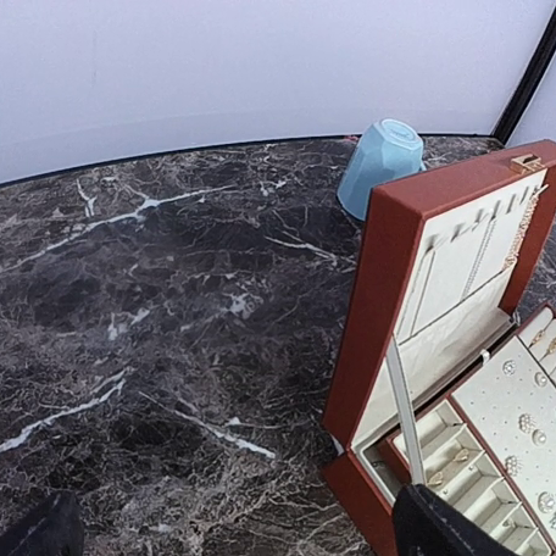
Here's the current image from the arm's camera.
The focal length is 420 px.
In an unaltered print of this photo, which half, left or right, should you tell a friend to check for the box at [521, 439]? Answer: right
The light-blue mug would end up on which side, left or right, if the picture were turned through 360°? Answer: right
Suppose the image is cut in two down the middle and only the left piece is saved. Is the light-blue mug in the saved piece? Answer: no
